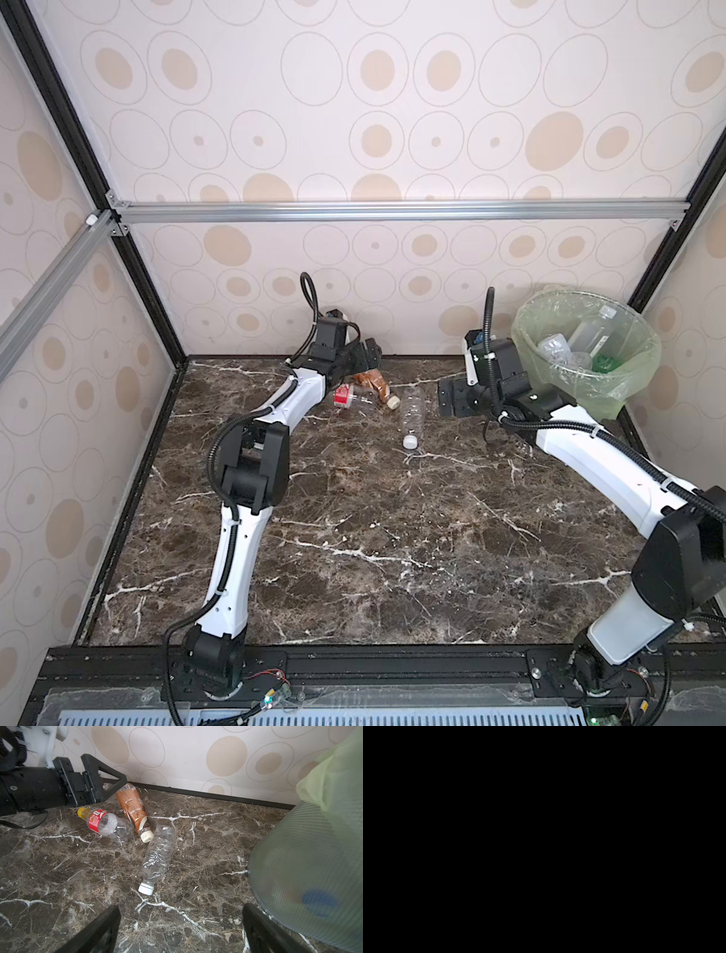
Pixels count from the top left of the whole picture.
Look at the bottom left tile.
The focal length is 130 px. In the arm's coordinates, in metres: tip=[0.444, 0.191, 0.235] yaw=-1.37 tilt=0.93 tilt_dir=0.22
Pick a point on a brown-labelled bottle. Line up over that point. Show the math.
Brown-labelled bottle: pixel (132, 808)
Spot straight below the gripper: (183, 907)
Offset right in the picture ≈ -0.129 m
Offset up in the picture ≈ 0.219 m
Picture right, in the arm's axes = (cos(yaw), sin(yaw)) = (cos(-1.37), sin(-1.37)) = (0.199, -0.980)
Picture up, in the arm's axes = (-sin(yaw), cos(yaw)) = (0.980, 0.199)
Move = offset right × picture right + offset up × picture up = -0.129 × (0.199, -0.980) + 0.219 × (0.980, 0.199) = (0.189, 0.170) m
Target = tip + move = (0.444, 0.191) + (0.189, 0.170) = (0.633, 0.361) m
Distance to move = √(0.189² + 0.170²) = 0.254 m
Lined up before moving (within 0.02 m)? 0.254 ≥ 0.02, so no
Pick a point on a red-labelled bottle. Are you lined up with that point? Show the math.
Red-labelled bottle: pixel (106, 824)
Spot straight below the gripper: (183, 907)
Offset right in the picture ≈ -0.189 m
Offset up in the picture ≈ 0.174 m
Picture right, in the arm's axes = (cos(yaw), sin(yaw)) = (cos(-1.37), sin(-1.37)) = (0.199, -0.980)
Picture up, in the arm's axes = (-sin(yaw), cos(yaw)) = (0.980, 0.199)
Move = offset right × picture right + offset up × picture up = -0.189 × (0.199, -0.980) + 0.174 × (0.980, 0.199) = (0.133, 0.220) m
Target = tip + move = (0.444, 0.191) + (0.133, 0.220) = (0.577, 0.411) m
Distance to move = √(0.133² + 0.220²) = 0.257 m
Lined up (within 0.02 m)? 0.257 ≥ 0.02, so no
